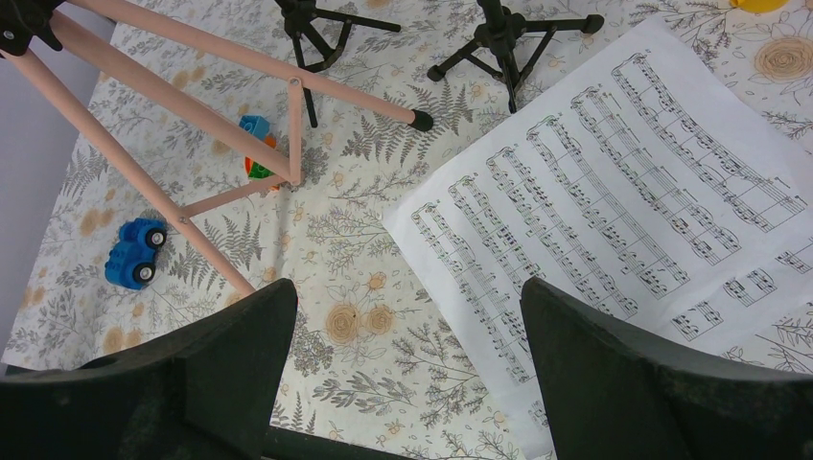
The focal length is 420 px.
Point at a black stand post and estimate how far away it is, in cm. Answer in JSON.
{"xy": [506, 26], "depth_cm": 32.9}
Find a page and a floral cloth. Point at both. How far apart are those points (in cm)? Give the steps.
Page: pixel (625, 196), depth ≈ 34.3 cm
Floral cloth: pixel (384, 392), depth ≈ 38.2 cm
Difference in the image plane ≈ 26.9 cm
Depth difference = 38.2 - 34.3 = 3.9 cm
Total distance = sqrt(difference in the image plane^2 + depth difference^2) = sqrt(26.9^2 + 3.9^2) = 27.2 cm
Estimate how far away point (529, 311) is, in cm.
13.9
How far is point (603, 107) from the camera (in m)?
0.351
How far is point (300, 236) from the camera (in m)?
0.472
